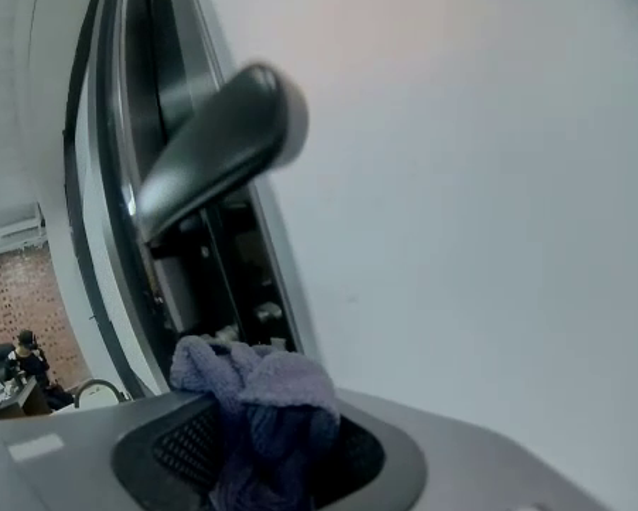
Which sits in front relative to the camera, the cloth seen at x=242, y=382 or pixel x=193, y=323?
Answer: the cloth seen at x=242, y=382
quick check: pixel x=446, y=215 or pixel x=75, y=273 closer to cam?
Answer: pixel x=446, y=215
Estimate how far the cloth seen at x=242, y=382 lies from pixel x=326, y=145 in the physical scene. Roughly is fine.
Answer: roughly 12 centimeters
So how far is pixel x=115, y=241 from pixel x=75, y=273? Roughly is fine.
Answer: roughly 249 centimeters
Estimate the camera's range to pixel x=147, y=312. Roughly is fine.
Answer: roughly 14 centimeters
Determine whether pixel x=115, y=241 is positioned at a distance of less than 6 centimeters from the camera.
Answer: no
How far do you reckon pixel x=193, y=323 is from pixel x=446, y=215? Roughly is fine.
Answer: roughly 18 centimeters
